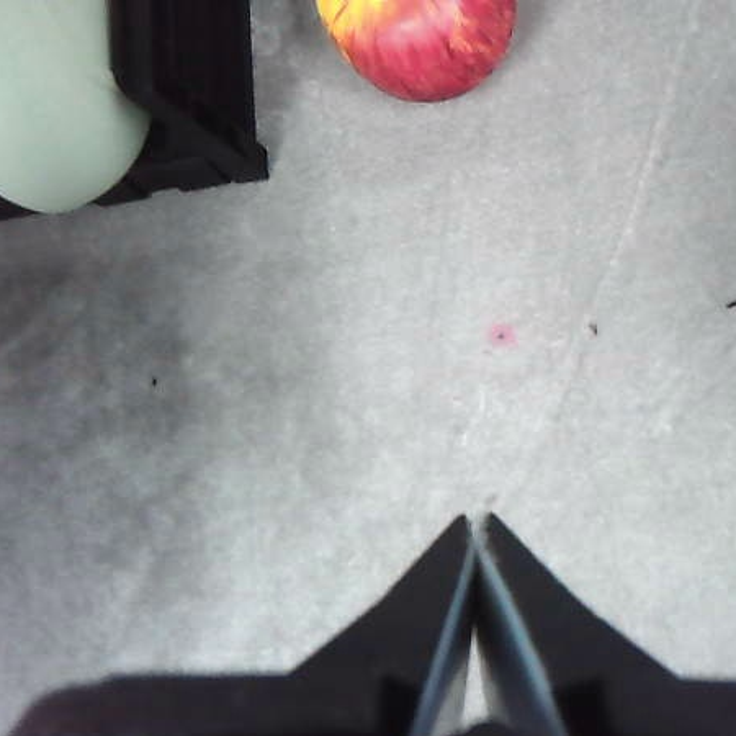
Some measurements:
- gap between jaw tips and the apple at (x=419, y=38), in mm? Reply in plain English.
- The gap between the jaw tips and the apple at (x=419, y=38) is about 195 mm.
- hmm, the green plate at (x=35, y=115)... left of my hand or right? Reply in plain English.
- To reach the green plate at (x=35, y=115), the hand has to go left.
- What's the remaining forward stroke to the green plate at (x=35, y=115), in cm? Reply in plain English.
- Looking down the gripper's axis, the fingertips are behind the green plate at (x=35, y=115) by 11.9 cm.
